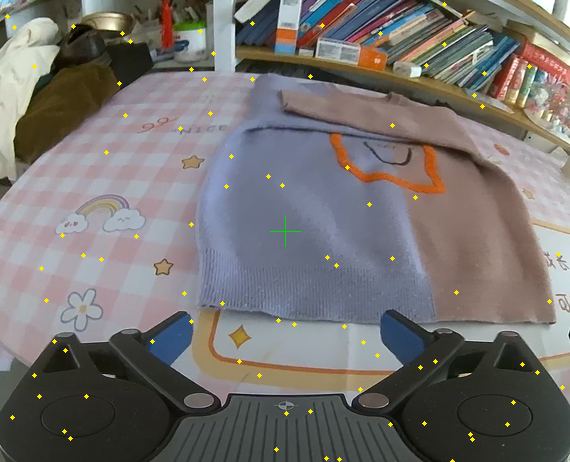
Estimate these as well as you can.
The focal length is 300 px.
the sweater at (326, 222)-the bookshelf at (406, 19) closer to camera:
the sweater
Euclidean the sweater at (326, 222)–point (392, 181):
104mm
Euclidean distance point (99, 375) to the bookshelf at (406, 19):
696mm
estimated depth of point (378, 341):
189mm
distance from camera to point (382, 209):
267mm
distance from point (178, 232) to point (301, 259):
108mm
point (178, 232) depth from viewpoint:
242mm
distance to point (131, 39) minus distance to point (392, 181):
246mm
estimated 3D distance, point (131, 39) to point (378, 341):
784mm
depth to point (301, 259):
217mm
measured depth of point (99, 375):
60mm
